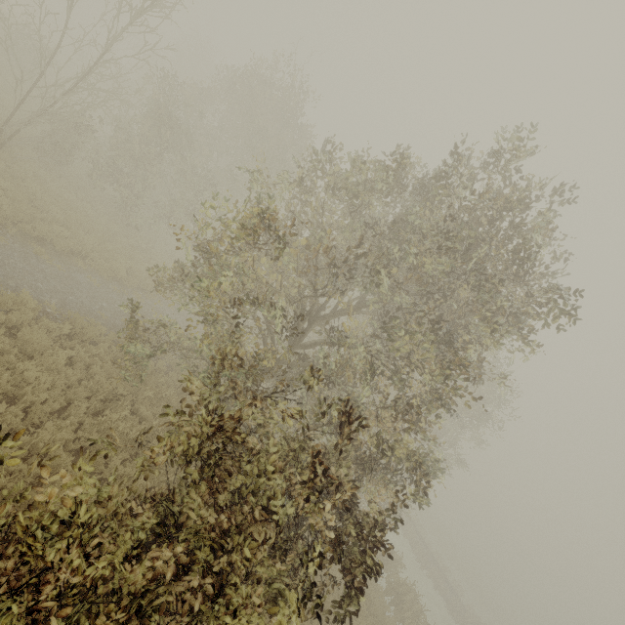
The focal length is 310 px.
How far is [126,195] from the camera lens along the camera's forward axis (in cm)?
1734

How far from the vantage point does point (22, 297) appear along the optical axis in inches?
340

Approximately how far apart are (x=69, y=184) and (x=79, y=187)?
0.42 meters

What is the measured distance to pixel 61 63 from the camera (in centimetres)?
3058

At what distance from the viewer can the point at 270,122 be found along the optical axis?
1952cm

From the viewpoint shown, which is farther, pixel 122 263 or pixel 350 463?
pixel 122 263

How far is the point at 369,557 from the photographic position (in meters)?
5.18

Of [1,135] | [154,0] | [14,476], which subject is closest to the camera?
[14,476]

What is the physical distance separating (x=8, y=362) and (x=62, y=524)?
6.76 m

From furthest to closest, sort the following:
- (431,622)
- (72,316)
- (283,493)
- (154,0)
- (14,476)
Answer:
(431,622) → (154,0) → (72,316) → (14,476) → (283,493)

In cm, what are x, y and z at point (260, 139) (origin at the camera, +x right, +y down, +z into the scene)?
(-324, -1076, 1941)

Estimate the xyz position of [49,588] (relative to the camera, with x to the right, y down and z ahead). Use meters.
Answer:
(-1.89, 1.98, 2.24)

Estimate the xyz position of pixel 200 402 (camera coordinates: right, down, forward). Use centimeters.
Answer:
(-148, 120, 414)

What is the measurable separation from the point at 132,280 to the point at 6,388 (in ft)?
30.8

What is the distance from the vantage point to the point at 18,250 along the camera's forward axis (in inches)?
405

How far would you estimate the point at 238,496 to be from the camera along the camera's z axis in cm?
453

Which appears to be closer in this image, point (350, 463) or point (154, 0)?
point (350, 463)

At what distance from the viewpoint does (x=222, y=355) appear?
5145 millimetres

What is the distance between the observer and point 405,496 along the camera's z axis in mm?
5203
